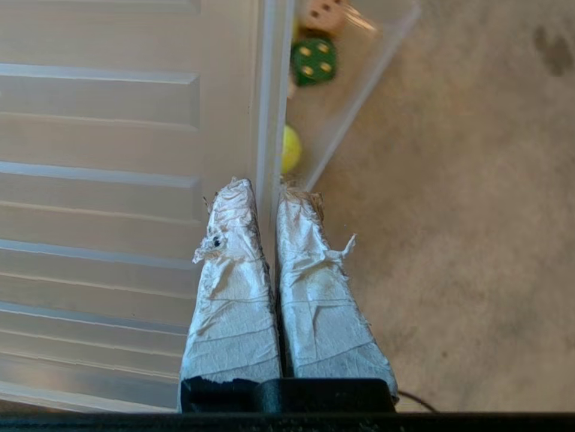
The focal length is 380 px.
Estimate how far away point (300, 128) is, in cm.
52.0
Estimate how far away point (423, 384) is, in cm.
59.4
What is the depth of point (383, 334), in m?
0.577
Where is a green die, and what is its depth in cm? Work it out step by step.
Pixel: (313, 56)
Endpoints: (311, 37), (317, 83)
Size in the image = sqrt((317 - 311)**2 + (83 - 37)**2) = 46 px
True size ~ 5.2 cm
Depth = focal length * true size / size in the image = 380 * 5.2 / 46 = 43.0 cm
